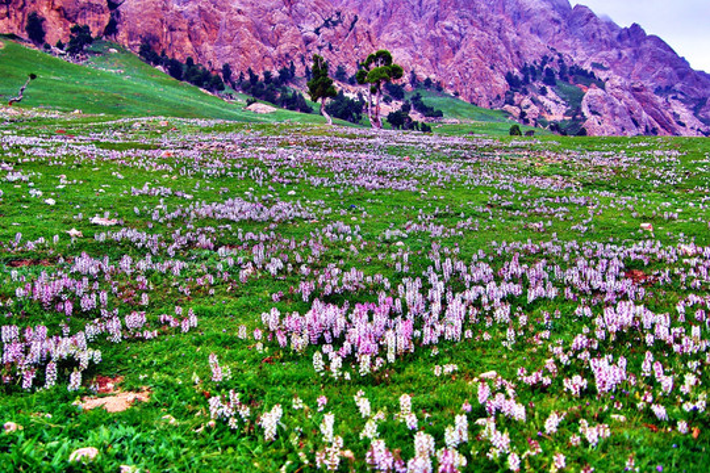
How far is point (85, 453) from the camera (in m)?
4.109
